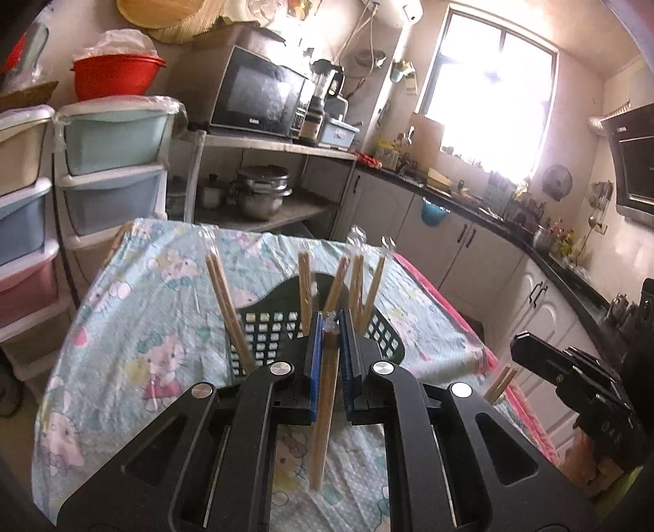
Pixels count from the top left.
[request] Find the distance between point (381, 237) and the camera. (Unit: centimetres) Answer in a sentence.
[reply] Seen from the camera, point (381, 237) lies at a depth of 161.6 centimetres.
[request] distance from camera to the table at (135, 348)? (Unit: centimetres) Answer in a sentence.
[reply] The z-distance from the camera to the table at (135, 348) is 24.3 centimetres.
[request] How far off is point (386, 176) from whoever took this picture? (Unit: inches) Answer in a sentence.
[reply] Point (386, 176) is at a depth of 58.8 inches.
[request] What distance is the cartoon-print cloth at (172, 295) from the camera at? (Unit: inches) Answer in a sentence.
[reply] The cartoon-print cloth at (172, 295) lies at roughly 13.8 inches from the camera.
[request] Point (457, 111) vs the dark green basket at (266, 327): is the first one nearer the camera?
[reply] no
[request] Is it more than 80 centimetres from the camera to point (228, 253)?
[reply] no
